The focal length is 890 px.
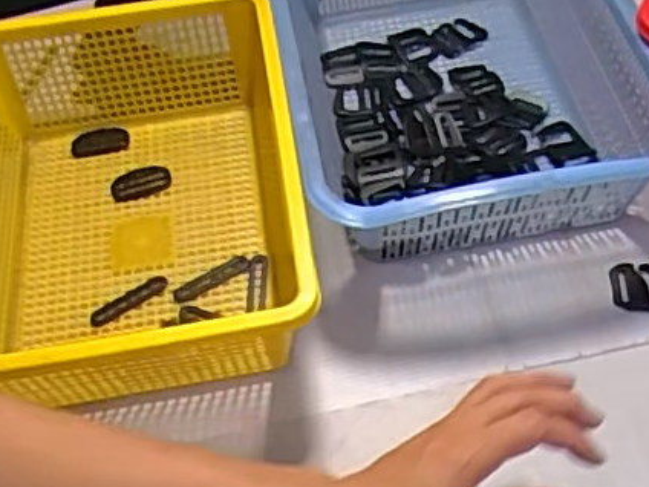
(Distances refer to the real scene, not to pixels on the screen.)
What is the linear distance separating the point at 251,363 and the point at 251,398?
0.025 meters

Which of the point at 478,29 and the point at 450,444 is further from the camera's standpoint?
the point at 478,29

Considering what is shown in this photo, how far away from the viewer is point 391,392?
58.0 cm

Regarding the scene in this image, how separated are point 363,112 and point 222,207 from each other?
136 millimetres

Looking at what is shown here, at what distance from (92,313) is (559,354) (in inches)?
12.64

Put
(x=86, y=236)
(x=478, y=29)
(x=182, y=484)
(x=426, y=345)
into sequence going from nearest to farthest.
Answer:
1. (x=182, y=484)
2. (x=426, y=345)
3. (x=86, y=236)
4. (x=478, y=29)

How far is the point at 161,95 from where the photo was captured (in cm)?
72.1

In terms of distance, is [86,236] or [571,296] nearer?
[571,296]

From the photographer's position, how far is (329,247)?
0.628m

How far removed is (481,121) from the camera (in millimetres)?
712

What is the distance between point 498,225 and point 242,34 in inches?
9.69

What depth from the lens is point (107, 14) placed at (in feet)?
2.201

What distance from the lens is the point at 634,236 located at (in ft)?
2.119

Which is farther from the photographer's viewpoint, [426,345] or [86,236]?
[86,236]

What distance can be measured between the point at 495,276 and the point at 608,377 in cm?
10.6

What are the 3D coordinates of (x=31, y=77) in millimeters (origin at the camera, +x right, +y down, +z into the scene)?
(-226, -128, 699)

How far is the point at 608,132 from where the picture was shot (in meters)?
0.664

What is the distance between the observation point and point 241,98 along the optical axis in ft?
2.393

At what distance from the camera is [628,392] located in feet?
1.833

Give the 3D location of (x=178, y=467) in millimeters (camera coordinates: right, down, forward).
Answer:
(-69, 106, 428)

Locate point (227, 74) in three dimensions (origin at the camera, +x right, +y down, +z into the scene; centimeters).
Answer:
(-7.7, -13.5, 71.1)

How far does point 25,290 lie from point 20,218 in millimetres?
62

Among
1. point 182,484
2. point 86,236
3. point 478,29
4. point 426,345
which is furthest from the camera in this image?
point 478,29
